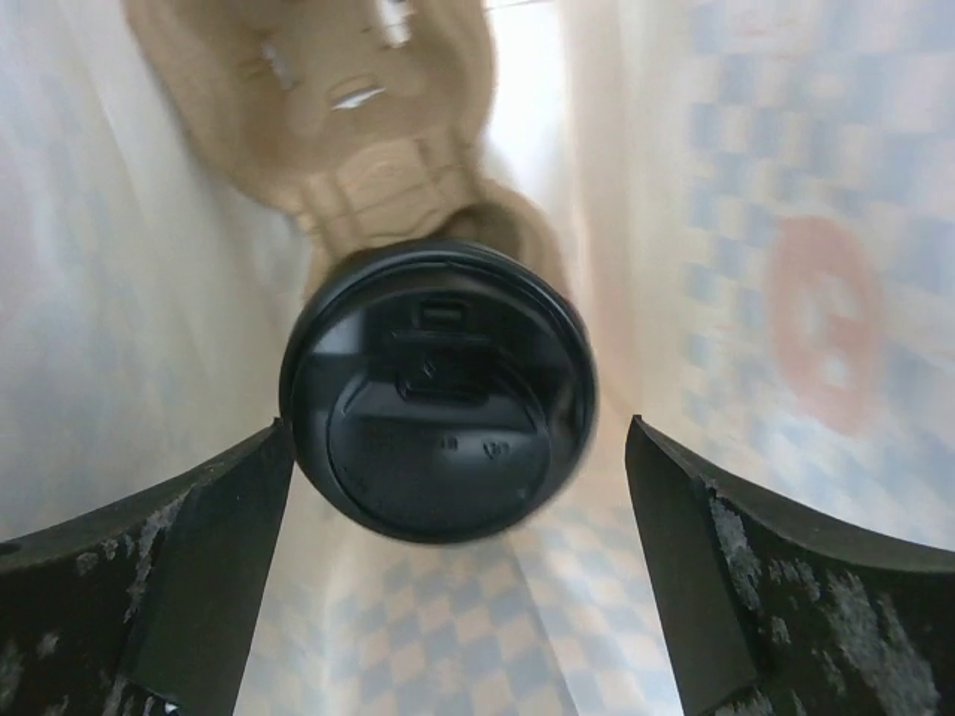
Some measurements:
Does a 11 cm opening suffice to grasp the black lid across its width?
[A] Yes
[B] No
[A]
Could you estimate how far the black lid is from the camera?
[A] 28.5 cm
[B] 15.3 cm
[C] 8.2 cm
[B]
